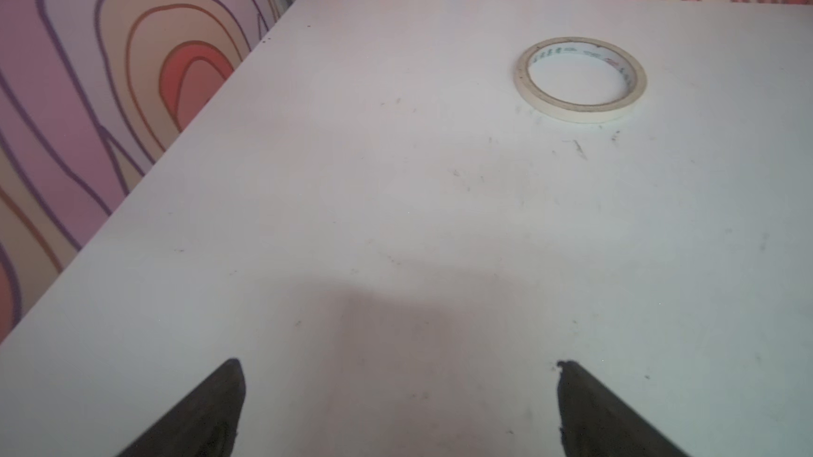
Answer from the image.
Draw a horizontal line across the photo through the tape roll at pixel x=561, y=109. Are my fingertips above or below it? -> below
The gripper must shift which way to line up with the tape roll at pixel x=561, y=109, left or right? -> right
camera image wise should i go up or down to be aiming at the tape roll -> up
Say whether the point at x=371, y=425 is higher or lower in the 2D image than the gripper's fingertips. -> lower
